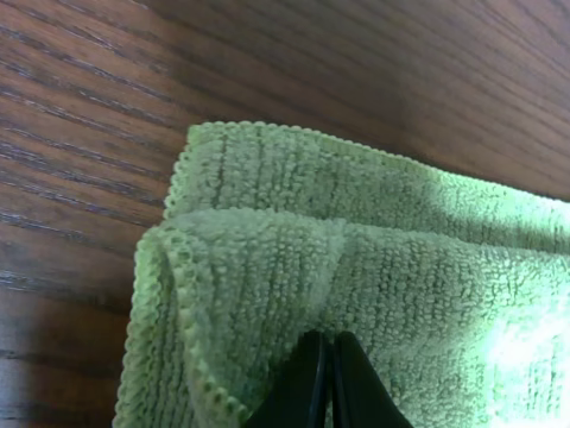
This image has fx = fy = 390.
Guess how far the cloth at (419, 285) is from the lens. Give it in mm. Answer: 99
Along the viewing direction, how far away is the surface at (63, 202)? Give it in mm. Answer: 81
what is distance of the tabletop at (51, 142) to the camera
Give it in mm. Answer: 81
